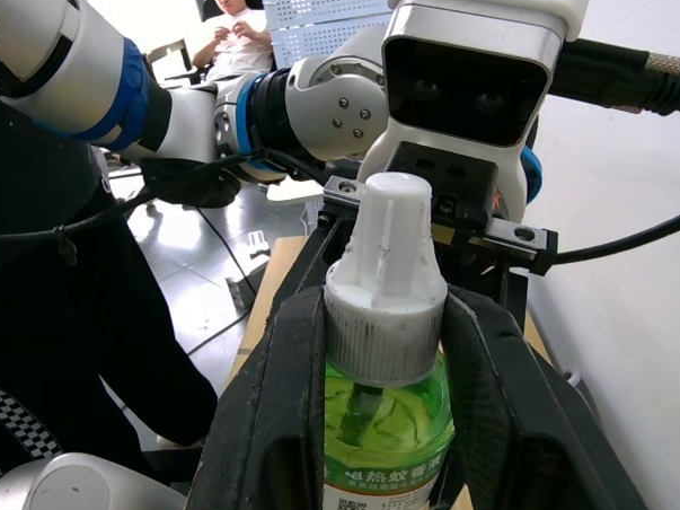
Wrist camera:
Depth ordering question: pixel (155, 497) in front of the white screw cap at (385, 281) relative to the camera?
nope
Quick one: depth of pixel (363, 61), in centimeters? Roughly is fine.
22 centimeters
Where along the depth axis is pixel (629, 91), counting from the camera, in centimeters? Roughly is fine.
12 centimeters
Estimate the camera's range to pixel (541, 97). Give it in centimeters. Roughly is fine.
11 centimeters
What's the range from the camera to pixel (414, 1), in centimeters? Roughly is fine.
10 centimeters
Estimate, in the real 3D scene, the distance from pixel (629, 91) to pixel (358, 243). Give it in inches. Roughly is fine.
4 inches
